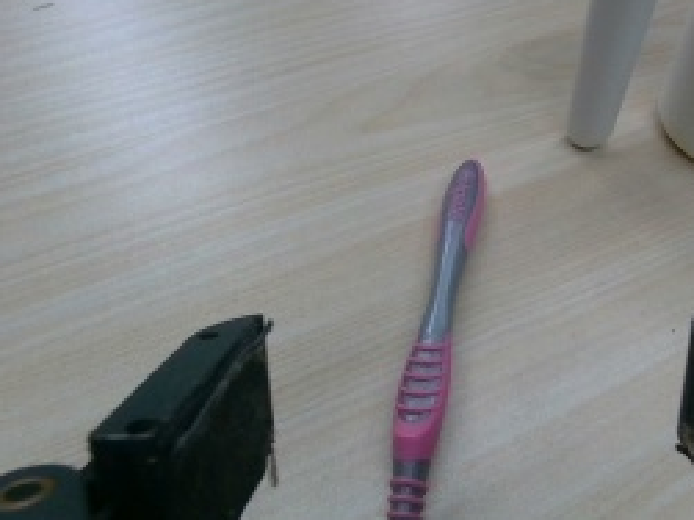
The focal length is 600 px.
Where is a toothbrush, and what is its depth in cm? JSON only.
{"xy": [421, 405], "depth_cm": 15.1}
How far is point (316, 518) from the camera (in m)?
0.139
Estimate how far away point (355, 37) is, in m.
0.268
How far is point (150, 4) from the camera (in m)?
0.280
